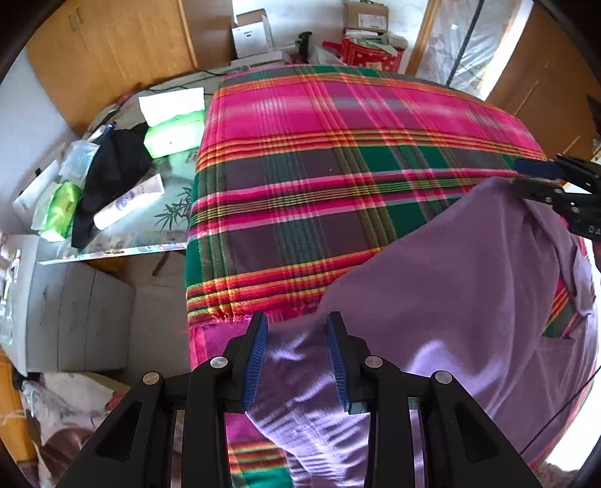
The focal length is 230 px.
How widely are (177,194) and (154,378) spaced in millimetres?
356

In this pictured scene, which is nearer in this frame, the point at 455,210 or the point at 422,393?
the point at 422,393

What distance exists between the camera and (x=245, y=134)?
0.718 ft

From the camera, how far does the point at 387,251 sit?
167 millimetres

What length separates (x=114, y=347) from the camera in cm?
67.2

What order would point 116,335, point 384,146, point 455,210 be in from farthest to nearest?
point 116,335, point 384,146, point 455,210

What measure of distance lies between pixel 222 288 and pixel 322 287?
0.076 metres

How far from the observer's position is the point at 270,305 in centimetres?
16.7

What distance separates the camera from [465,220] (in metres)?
0.181

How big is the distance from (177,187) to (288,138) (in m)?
0.238

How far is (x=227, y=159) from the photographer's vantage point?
0.674 ft

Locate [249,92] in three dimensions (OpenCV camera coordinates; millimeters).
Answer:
(-68, -224, 251)

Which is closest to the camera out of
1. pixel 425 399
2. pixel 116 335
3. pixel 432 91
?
pixel 425 399

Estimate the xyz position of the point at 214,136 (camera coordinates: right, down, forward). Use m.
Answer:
(-0.094, -0.134, 0.218)

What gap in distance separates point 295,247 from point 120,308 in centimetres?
94.9

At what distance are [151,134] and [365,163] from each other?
0.386m

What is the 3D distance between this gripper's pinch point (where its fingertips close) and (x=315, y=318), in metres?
0.015

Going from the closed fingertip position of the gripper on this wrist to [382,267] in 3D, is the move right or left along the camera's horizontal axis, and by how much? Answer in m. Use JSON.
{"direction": "right", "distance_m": 0.060}

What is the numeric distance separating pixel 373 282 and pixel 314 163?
125 millimetres

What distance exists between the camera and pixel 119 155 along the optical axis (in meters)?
0.347

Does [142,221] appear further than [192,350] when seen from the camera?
Yes

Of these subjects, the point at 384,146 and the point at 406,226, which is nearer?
the point at 406,226

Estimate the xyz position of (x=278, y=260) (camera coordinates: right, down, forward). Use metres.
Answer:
(-0.016, 0.002, 0.177)

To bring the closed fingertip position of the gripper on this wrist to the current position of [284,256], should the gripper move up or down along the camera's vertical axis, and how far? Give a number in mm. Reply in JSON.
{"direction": "up", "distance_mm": 36}

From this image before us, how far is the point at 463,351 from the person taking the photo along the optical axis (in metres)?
0.129

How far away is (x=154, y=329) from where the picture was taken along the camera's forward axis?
80.1 cm

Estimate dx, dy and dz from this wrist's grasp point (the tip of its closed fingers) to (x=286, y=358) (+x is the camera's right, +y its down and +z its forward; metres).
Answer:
(-0.008, 0.026, 0.001)
